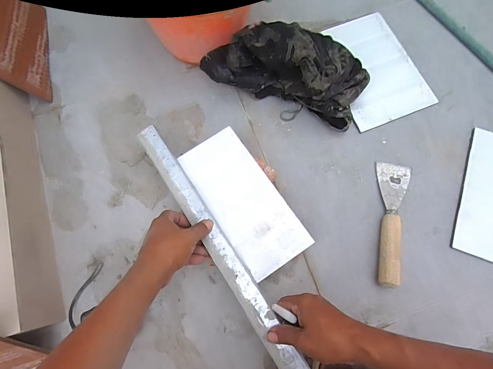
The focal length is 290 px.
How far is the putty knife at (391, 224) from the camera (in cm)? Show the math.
Edge pixels: (392, 163), (392, 287)
True size across the view ~ 22.0 cm
Apparent size = 287 - 163 = 124 px
Depth = focal length * true size / apparent size = 290 * 22.0 / 124 = 51.5 cm
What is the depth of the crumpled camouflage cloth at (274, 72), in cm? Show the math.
Edge pixels: (200, 60), (352, 120)
True size across the view ~ 30.7 cm
Apparent size = sqrt((352 - 200)**2 + (120 - 60)**2) = 163 px
Depth = focal length * true size / apparent size = 290 * 30.7 / 163 = 54.6 cm
